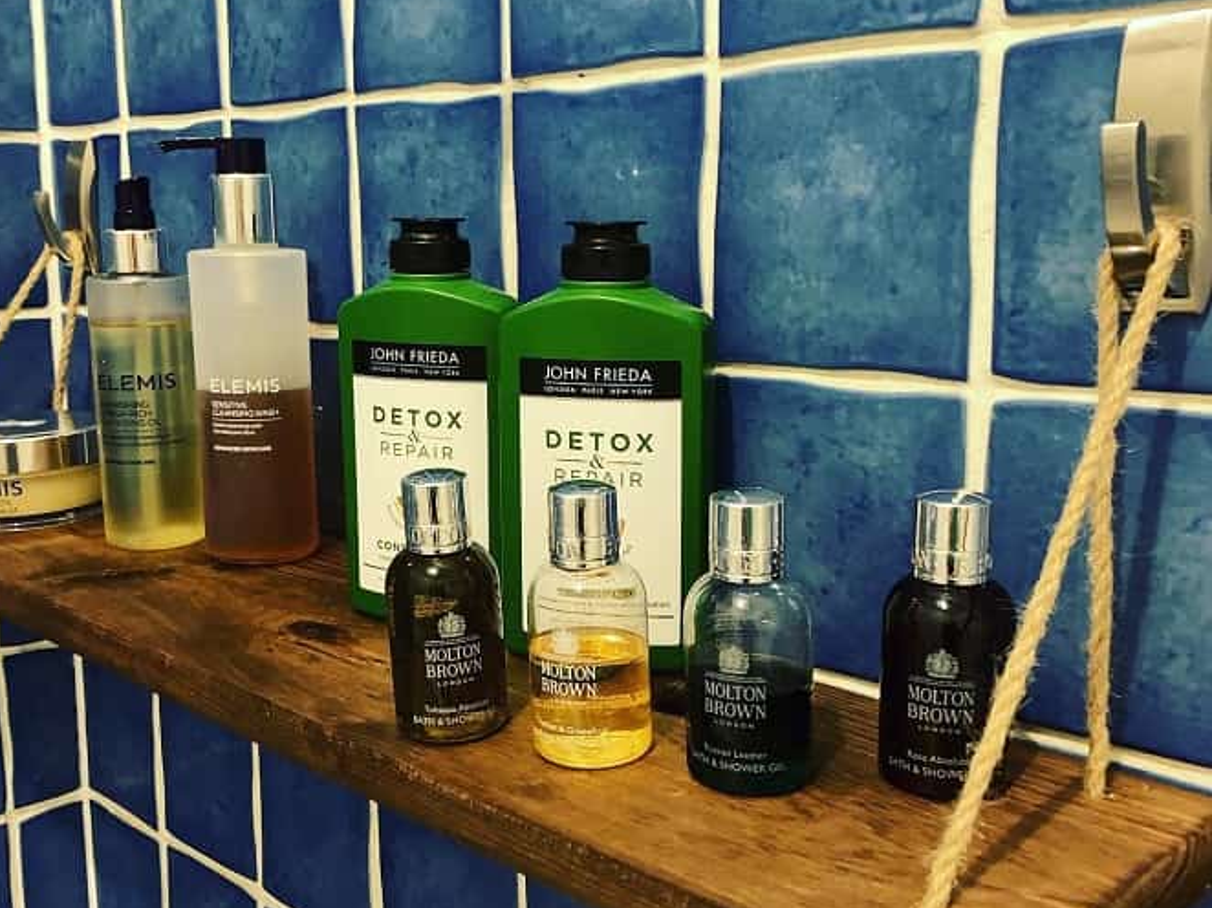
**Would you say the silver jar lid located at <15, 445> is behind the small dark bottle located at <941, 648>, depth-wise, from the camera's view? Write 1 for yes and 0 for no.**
1

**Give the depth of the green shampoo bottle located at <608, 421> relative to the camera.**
0.785 metres

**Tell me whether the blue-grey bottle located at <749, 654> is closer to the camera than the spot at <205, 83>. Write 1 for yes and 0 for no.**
1

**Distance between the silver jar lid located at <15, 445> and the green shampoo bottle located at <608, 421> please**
0.396 metres

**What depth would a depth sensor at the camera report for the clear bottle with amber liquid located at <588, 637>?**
0.733 metres

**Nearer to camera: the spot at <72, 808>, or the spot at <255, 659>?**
The spot at <255, 659>

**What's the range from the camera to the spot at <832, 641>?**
0.813 metres

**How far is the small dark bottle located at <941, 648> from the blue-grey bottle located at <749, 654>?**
0.064 metres

